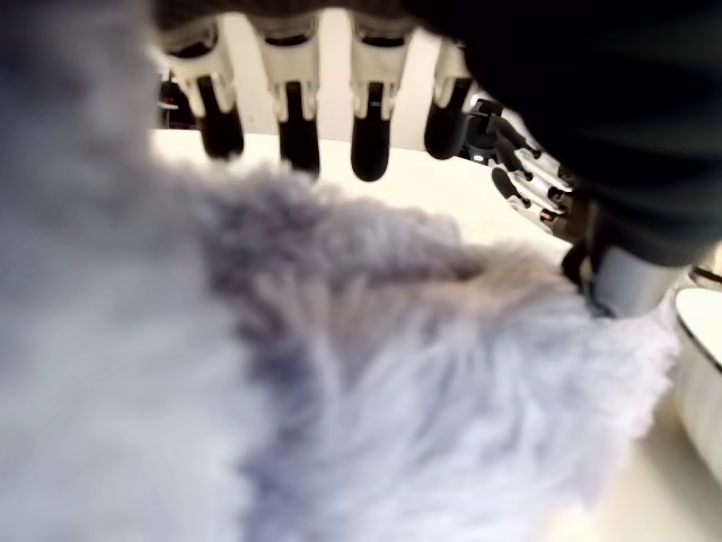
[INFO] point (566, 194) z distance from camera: 10.8 in
